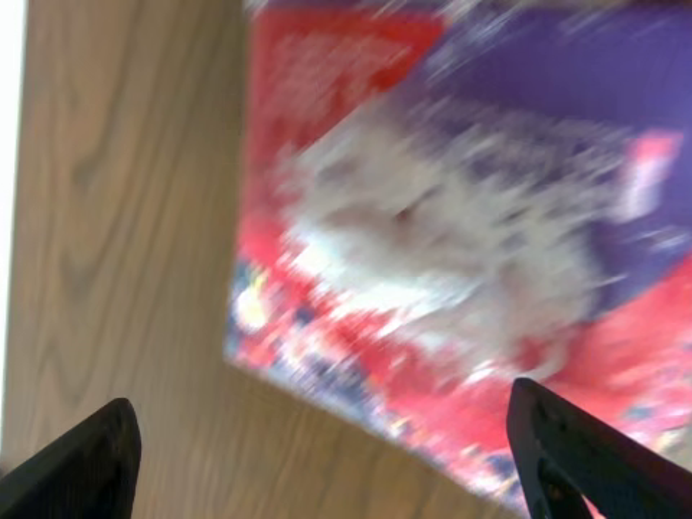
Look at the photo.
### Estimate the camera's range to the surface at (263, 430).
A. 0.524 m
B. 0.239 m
B. 0.239 m

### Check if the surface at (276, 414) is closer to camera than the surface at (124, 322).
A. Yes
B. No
A. Yes

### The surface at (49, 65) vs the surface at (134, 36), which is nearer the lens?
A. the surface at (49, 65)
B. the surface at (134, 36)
B. the surface at (134, 36)

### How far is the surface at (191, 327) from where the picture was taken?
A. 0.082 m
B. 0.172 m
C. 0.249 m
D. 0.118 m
C. 0.249 m

